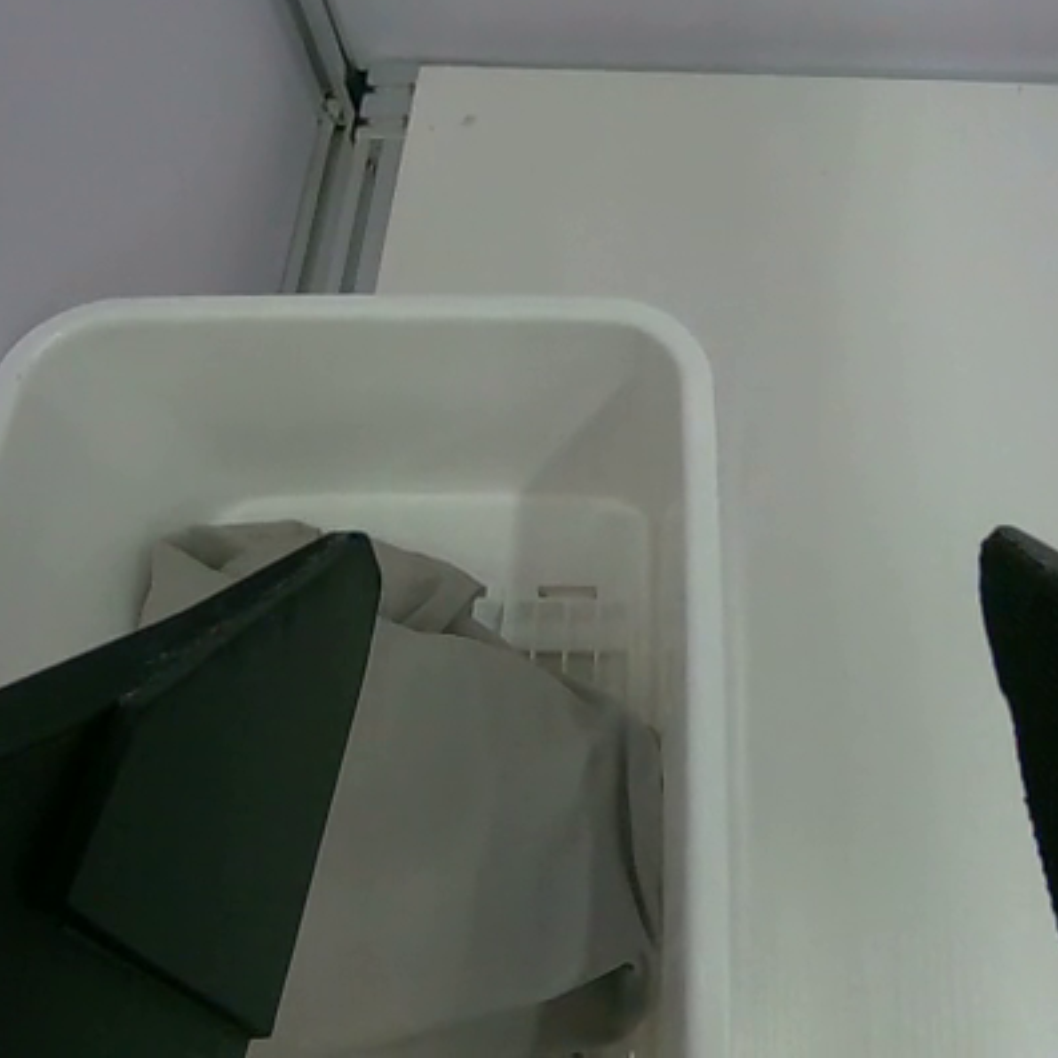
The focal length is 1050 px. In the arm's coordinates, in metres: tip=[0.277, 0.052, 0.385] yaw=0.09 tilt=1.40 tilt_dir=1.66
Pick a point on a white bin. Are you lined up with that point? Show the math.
White bin: at (526, 441)
Where the gripper would land if it went straight down: (677, 818)
Error right in the picture: about -0.072 m
Error up in the picture: about 0.180 m
Picture right, in the arm's axes = (cos(yaw), sin(yaw)) = (cos(0.09), sin(0.09)) = (0.996, 0.090)
Picture up, in the arm's axes = (-sin(yaw), cos(yaw)) = (-0.090, 0.996)
Move = error right * picture right + error up * picture up = -0.072 * (0.996, 0.090) + 0.180 * (-0.090, 0.996) = (-0.088, 0.173) m
New position = tip + move = (0.277, 0.052) + (-0.088, 0.173) = (0.189, 0.225) m
Distance to move = sqrt((-0.088)^2 + 0.173^2) = 0.194 m
Lined up (within 0.02 m)? 0.194 >= 0.02, so no
